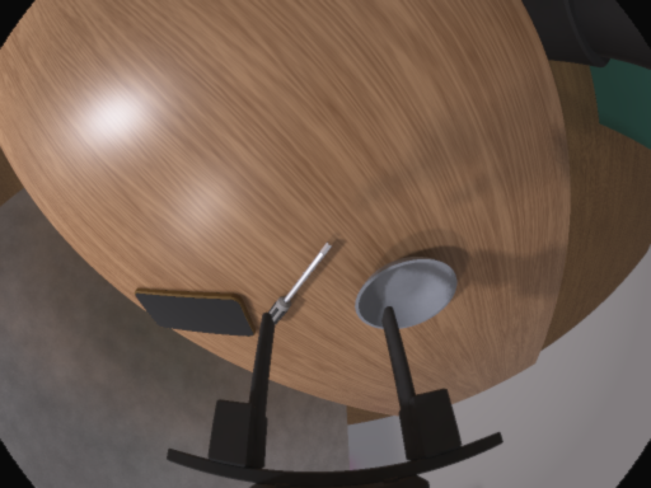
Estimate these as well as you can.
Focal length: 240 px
As for the phone near (197, 311) and point (374, 127), the farther away is the phone near (197, 311).
From the viewpoint of this photo, the screwdriver near (284, 300) is 21 cm away.
The segment joining the screwdriver near (284, 300) and the bowl near (406, 291) has a length of 12 cm.
From point (187, 84) to the phone near (197, 311) it is 22 cm.
From the lens, the bowl near (406, 291) is about 22 cm away.
When point (397, 314) and point (135, 362) are compared by distance to the camera, the closer is point (397, 314).
The range from the camera to point (187, 84) is 11 cm.
Measured from the camera, point (474, 61) is 10 cm away.
